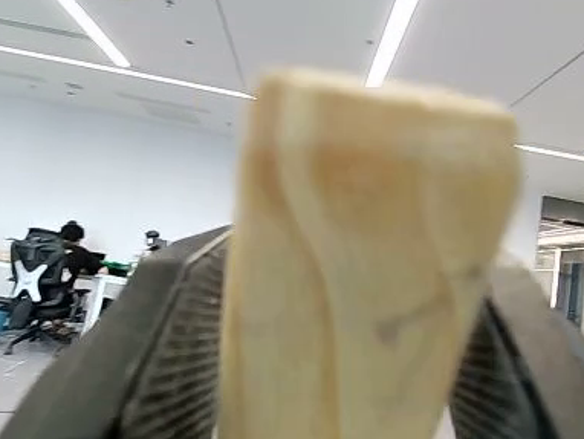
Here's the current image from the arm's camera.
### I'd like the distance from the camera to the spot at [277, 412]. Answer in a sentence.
The camera's distance to the spot at [277, 412] comes out to 7.4 cm.

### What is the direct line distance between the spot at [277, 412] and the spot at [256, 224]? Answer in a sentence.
The 3D distance between the spot at [277, 412] and the spot at [256, 224] comes to 3.1 cm.

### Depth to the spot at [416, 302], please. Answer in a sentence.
Looking through the camera, the spot at [416, 302] is about 6.7 cm away.

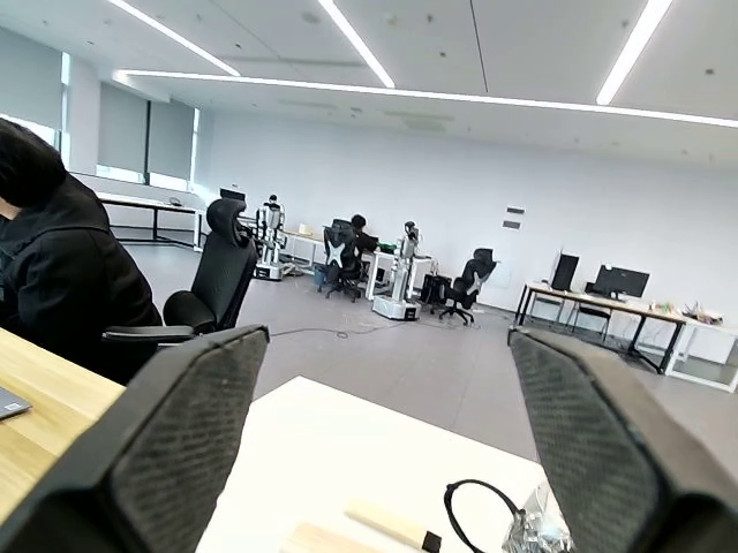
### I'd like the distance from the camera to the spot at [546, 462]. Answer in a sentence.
The camera's distance to the spot at [546, 462] comes out to 7.7 cm.

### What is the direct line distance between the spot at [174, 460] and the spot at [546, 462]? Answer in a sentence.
The 3D distance between the spot at [174, 460] and the spot at [546, 462] comes to 7.3 cm.

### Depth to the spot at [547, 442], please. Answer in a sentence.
Looking through the camera, the spot at [547, 442] is about 7.6 cm away.

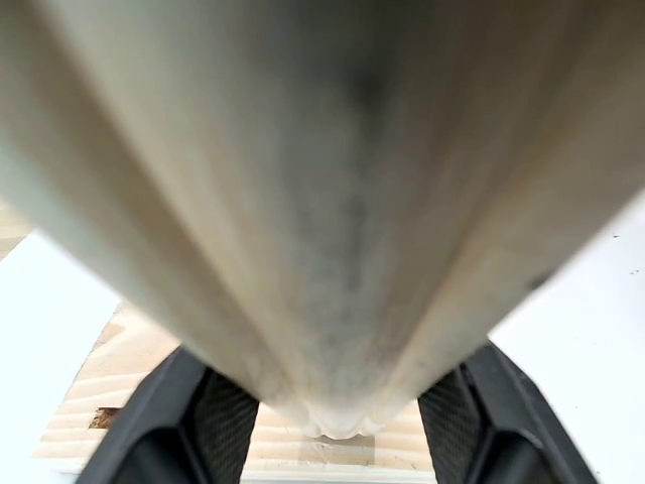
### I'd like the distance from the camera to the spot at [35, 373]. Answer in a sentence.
The camera's distance to the spot at [35, 373] comes out to 21.7 cm.

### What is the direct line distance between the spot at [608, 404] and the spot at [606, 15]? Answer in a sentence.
The 3D distance between the spot at [608, 404] and the spot at [606, 15] comes to 21.1 cm.

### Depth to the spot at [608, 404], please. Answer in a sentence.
Looking through the camera, the spot at [608, 404] is about 16.8 cm away.

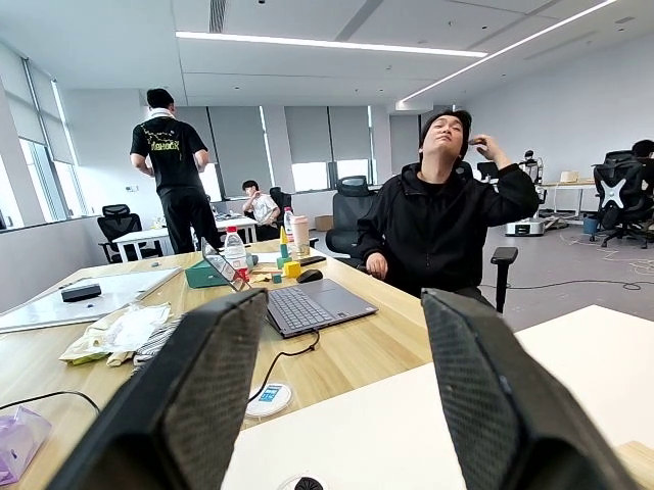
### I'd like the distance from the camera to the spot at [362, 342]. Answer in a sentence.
The camera's distance to the spot at [362, 342] comes out to 62.3 cm.

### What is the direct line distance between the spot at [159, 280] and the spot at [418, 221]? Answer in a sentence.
The 3D distance between the spot at [159, 280] and the spot at [418, 221] comes to 103.9 cm.

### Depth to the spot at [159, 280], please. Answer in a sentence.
Looking through the camera, the spot at [159, 280] is about 121.0 cm away.

